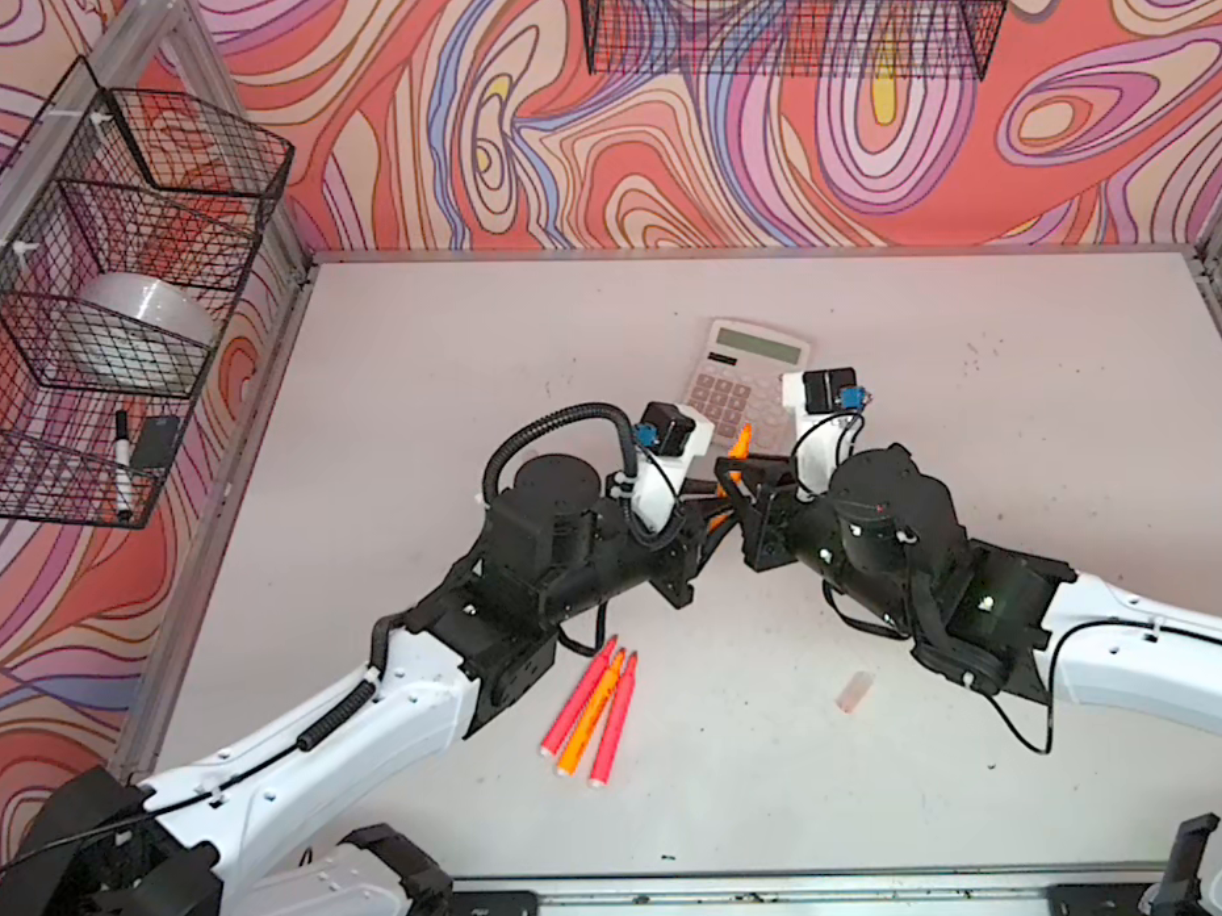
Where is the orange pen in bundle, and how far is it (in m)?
(605, 684), 0.869 m
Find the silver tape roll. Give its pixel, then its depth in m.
(129, 333), 0.709 m
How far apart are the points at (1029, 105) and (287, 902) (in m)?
1.04
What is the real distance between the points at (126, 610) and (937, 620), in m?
0.77
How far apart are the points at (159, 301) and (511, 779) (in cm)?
48.8
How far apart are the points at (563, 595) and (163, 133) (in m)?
0.67
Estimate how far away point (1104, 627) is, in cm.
53.7
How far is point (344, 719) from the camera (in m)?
0.51
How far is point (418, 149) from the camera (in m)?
1.16
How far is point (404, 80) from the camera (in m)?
1.09
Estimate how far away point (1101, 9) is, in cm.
104.2
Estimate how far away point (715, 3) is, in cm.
104.4
